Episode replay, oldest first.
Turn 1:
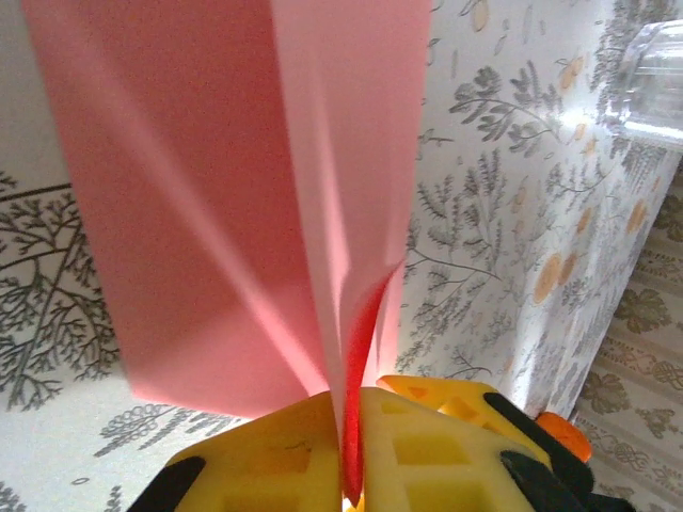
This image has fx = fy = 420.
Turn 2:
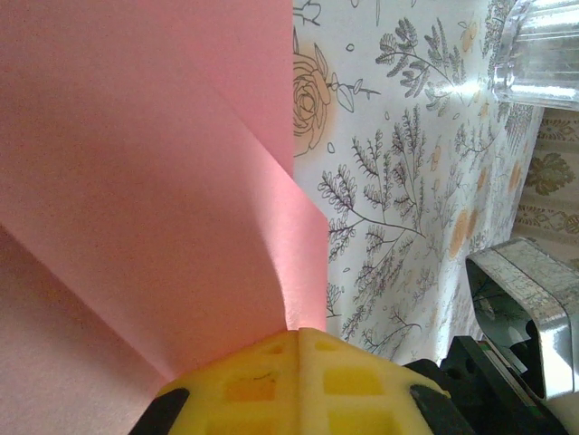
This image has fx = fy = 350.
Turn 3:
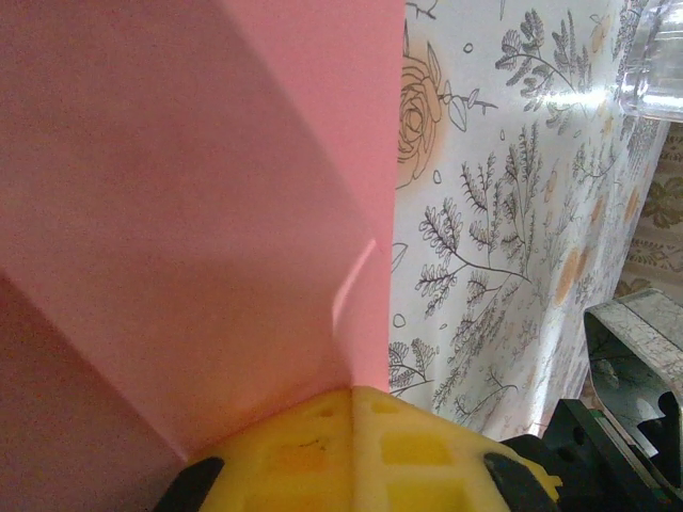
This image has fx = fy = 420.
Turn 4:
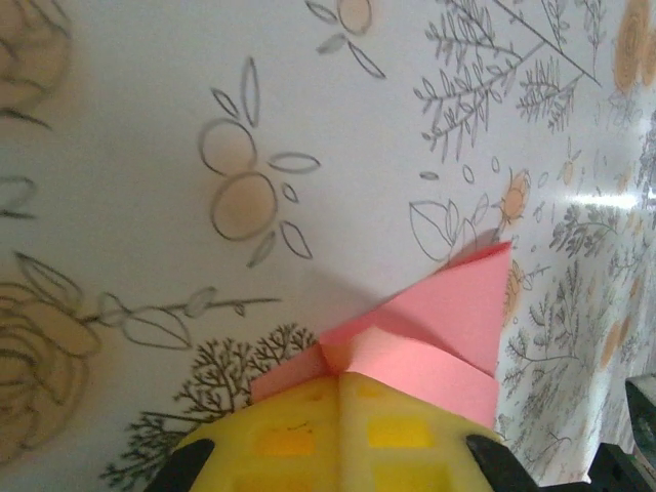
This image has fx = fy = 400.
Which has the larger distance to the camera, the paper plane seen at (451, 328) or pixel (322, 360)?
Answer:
The paper plane seen at (451, 328)
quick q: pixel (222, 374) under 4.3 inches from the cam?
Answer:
Yes
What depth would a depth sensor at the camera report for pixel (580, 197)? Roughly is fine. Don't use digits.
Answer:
Seven inches
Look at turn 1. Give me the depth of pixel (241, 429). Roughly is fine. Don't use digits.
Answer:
Three inches
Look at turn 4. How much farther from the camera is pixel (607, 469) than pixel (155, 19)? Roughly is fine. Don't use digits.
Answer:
Six inches
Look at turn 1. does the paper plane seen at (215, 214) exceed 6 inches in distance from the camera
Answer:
No
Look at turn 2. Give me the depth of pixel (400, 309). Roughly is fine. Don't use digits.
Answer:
Eight inches
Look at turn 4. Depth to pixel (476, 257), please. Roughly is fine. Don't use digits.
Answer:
Five inches
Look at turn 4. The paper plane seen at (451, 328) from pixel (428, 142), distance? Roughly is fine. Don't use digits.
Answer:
Two inches
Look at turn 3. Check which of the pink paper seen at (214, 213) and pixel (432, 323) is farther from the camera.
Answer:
Pixel (432, 323)
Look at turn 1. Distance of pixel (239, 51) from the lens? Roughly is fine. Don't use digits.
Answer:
Three inches
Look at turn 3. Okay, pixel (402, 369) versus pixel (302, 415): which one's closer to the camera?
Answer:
Pixel (302, 415)
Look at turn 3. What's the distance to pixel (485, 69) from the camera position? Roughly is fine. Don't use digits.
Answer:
Four inches
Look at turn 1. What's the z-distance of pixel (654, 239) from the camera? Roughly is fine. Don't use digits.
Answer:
Twenty-three inches
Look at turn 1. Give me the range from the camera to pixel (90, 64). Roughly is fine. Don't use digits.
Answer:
Three inches
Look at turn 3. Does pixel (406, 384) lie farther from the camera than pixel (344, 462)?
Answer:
Yes
